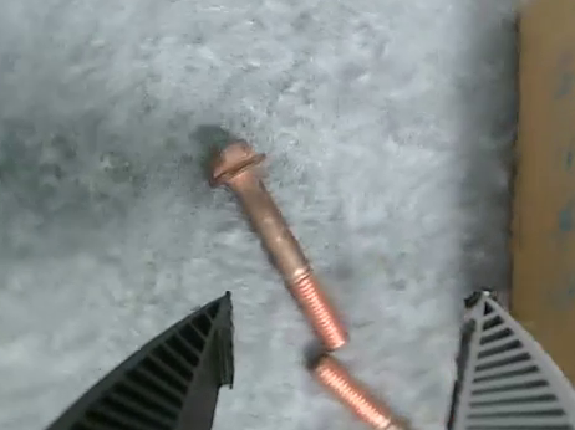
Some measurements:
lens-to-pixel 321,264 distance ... 19.9cm
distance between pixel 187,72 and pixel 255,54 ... 2.7cm
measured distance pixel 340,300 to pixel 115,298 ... 7.7cm
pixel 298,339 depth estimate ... 19.1cm
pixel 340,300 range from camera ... 19.8cm
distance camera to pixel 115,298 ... 17.9cm
